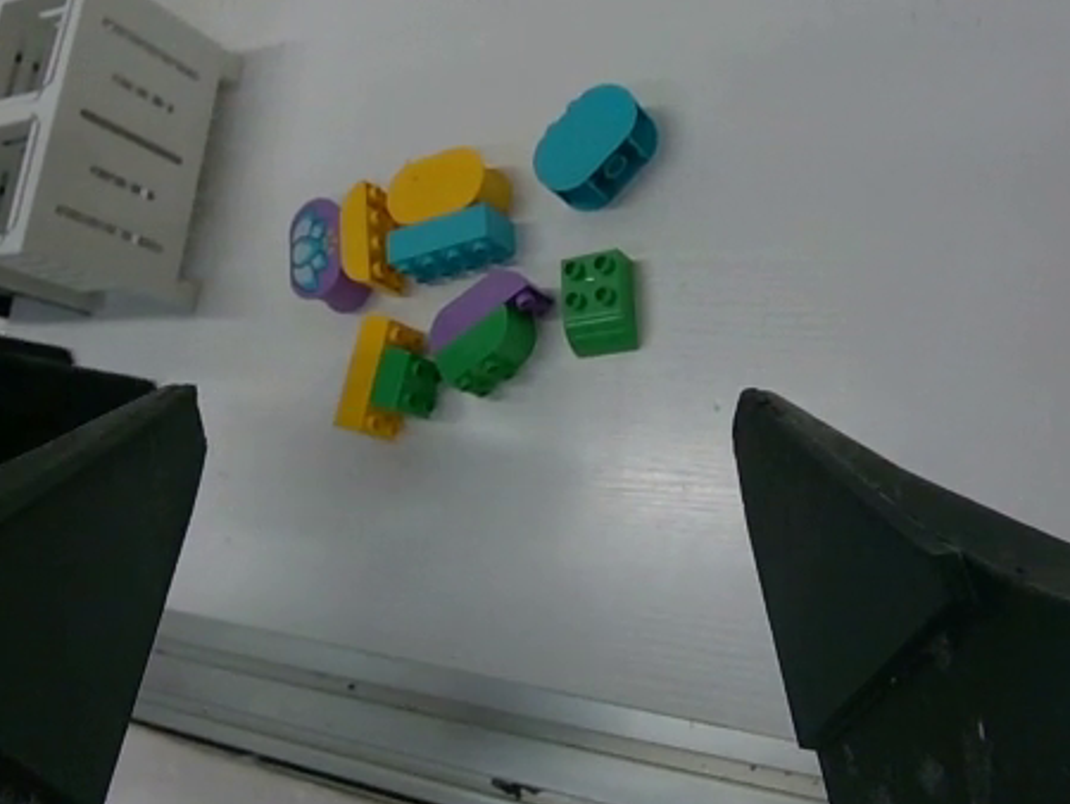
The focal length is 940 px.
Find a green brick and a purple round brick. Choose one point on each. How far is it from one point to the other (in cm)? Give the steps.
Green brick: at (600, 308), depth: about 45.3 cm
Purple round brick: at (319, 279), depth: about 53.3 cm
Difference across the image: about 15.2 cm
Depth difference = 53.3 - 45.3 = 8.0 cm
Straight-line distance = sqrt(difference across the image^2 + depth difference^2) = sqrt(15.2^2 + 8.0^2) = 17.2 cm
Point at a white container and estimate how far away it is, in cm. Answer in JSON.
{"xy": [65, 196], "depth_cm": 54.3}
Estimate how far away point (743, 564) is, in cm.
40.7
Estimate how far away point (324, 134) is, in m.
0.609
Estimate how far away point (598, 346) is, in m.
0.461
